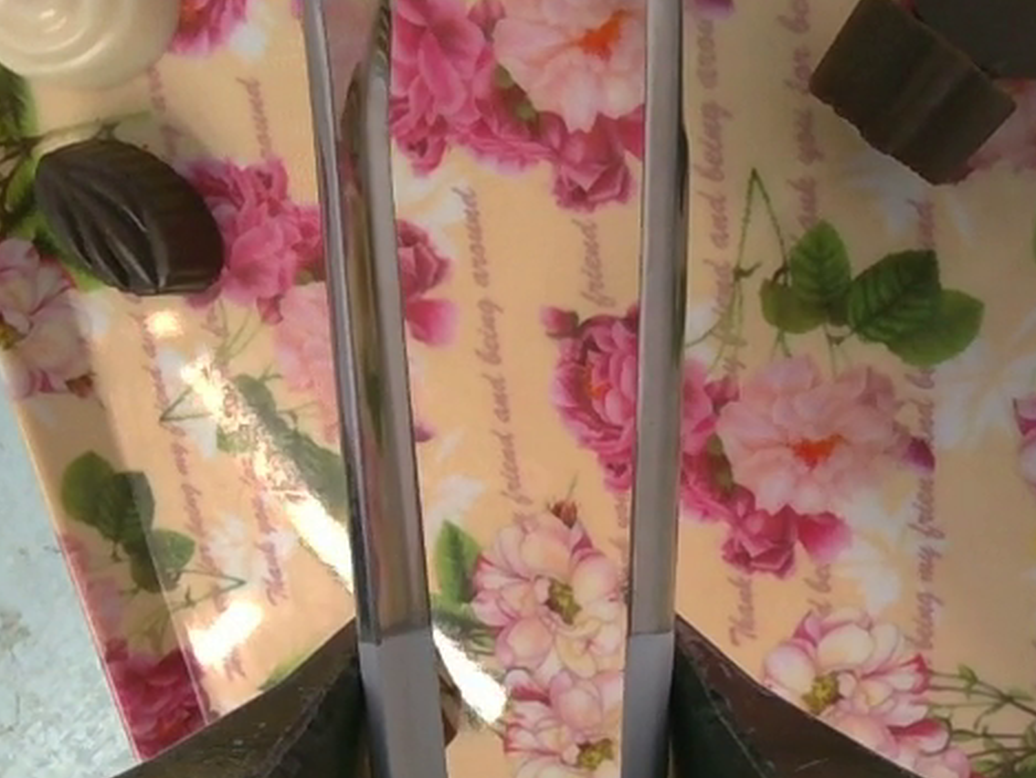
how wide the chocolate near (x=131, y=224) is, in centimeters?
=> It's about 2.5 centimeters across.
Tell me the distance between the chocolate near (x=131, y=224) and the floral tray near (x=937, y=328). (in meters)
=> About 0.147 meters apart.
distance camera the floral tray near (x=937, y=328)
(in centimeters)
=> That's 16.4 centimeters.
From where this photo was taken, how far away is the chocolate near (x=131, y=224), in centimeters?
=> Maybe 17.6 centimeters.
